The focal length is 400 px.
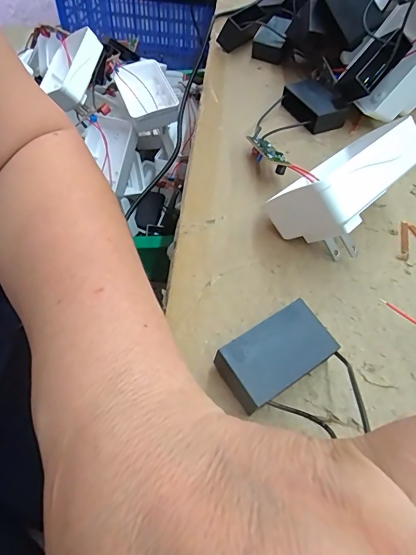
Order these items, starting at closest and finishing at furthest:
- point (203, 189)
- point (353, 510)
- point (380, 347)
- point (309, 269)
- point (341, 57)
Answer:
point (353, 510) → point (380, 347) → point (309, 269) → point (203, 189) → point (341, 57)

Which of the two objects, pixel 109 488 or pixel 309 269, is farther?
pixel 309 269

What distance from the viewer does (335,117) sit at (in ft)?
0.972

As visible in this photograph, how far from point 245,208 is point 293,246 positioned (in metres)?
0.040

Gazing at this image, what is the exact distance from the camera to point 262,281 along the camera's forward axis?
0.221m

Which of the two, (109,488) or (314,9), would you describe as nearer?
(109,488)

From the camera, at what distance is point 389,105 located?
316mm

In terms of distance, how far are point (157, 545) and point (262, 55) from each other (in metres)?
0.388

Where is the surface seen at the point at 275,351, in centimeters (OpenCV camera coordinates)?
(2.9, 3.1, 17.8)

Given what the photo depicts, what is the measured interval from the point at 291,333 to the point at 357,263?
0.074 meters

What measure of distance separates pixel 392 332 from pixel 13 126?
0.716 feet

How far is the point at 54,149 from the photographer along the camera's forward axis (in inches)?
8.19

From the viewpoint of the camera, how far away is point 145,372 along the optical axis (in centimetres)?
12.9

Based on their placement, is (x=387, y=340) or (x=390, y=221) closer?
(x=387, y=340)

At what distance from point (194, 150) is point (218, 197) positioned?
0.163 ft

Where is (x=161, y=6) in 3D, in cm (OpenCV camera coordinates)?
(-17.1, -100.5, 139.8)

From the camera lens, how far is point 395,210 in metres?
0.257

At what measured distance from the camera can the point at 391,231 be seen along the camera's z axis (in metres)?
0.245

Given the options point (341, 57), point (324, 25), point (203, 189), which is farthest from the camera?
point (341, 57)

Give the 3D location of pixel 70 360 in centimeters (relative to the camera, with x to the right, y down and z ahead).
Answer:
(-4.3, 2.6, 12.9)

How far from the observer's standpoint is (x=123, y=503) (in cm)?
9.9

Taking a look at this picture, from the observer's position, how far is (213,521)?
0.092m
